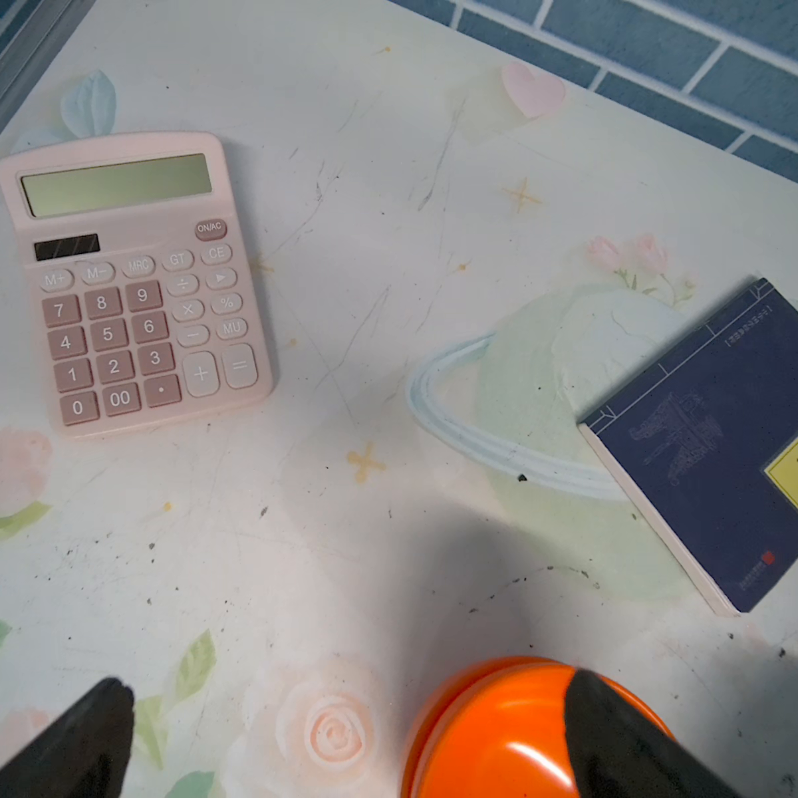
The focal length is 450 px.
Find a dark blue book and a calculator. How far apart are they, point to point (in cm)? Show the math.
Dark blue book: at (747, 430), depth ≈ 28.1 cm
Calculator: at (149, 336), depth ≈ 24.0 cm
Gap in the image plane ≈ 36.1 cm
Depth gap = 28.1 - 24.0 = 4.1 cm
Distance = √(gap in the image plane² + depth gap²) = √(36.1² + 4.1²) = 36.3 cm
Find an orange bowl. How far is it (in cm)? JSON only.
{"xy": [486, 746], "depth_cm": 21.4}
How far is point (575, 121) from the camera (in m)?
0.34
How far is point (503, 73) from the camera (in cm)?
34.5
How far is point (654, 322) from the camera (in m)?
0.31
